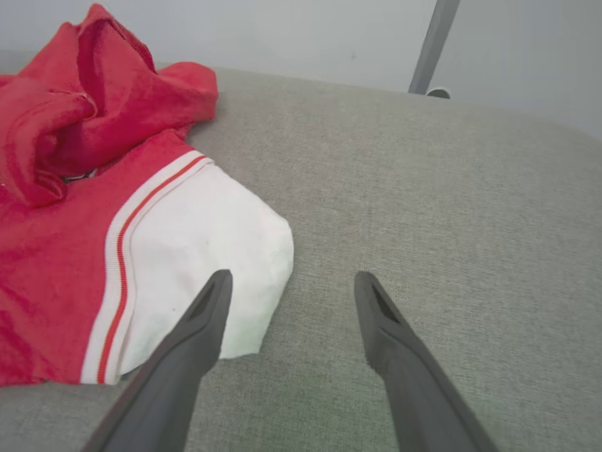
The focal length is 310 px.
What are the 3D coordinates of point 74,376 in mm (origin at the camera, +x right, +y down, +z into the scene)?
(-108, 72, 140)

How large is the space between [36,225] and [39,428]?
0.363 ft

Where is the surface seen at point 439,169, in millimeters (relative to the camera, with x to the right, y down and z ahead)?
(112, -46, 255)

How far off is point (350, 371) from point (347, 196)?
0.380ft

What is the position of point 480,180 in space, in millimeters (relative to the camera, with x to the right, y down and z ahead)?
(145, -37, 253)

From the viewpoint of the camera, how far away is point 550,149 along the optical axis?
298 mm

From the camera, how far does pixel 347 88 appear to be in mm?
326

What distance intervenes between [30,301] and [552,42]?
0.701 meters

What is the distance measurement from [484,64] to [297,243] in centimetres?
52.6

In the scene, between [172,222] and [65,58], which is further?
[65,58]

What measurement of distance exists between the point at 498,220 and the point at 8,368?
12.18 inches

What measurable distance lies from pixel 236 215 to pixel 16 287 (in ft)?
0.416

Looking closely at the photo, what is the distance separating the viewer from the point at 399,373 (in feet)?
0.239

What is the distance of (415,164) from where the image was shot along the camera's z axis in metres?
0.255

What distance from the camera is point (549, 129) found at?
1.054 ft

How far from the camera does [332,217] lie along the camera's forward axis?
0.209m

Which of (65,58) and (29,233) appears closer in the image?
(29,233)

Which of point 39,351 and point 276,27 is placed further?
point 276,27

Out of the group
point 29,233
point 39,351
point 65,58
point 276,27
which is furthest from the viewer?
point 276,27

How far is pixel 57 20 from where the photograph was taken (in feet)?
1.656

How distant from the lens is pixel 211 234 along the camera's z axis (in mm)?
170

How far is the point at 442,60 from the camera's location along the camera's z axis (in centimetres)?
52.0

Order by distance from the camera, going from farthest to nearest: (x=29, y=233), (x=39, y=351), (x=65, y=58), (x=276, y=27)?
(x=276, y=27), (x=65, y=58), (x=29, y=233), (x=39, y=351)
